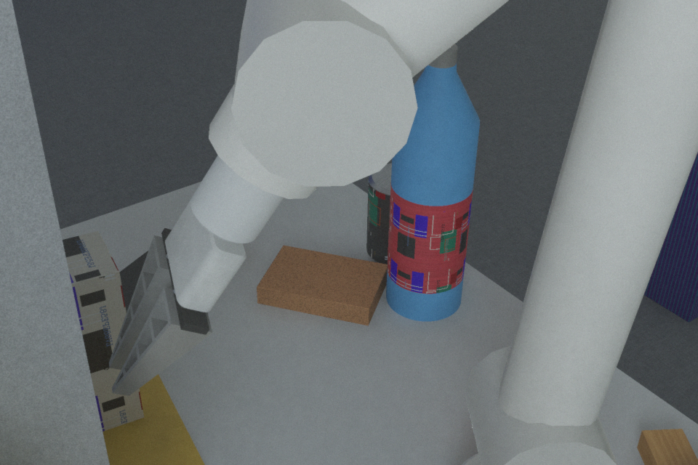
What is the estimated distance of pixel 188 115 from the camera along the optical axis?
10.403 ft

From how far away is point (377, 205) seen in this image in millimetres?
1035

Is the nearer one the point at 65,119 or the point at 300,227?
the point at 300,227

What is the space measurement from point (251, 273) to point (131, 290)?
0.14 m

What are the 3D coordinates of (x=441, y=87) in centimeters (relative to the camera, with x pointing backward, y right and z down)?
(-85.7, 9.1, -14.2)

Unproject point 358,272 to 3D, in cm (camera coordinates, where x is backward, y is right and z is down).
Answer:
(-102.7, 1.1, 4.6)

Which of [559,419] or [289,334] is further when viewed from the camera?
[289,334]

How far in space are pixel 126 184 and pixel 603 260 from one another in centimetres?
238.1

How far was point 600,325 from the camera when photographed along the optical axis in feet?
1.93

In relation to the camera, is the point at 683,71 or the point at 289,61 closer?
the point at 289,61

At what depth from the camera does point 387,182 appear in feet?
3.39

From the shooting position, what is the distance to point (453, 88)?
0.86 metres

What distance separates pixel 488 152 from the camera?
2.97 meters

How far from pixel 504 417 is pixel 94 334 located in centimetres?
36.8

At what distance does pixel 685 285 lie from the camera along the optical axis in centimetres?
220.4

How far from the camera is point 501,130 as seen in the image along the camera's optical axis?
310.0cm

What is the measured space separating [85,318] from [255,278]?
0.31 meters
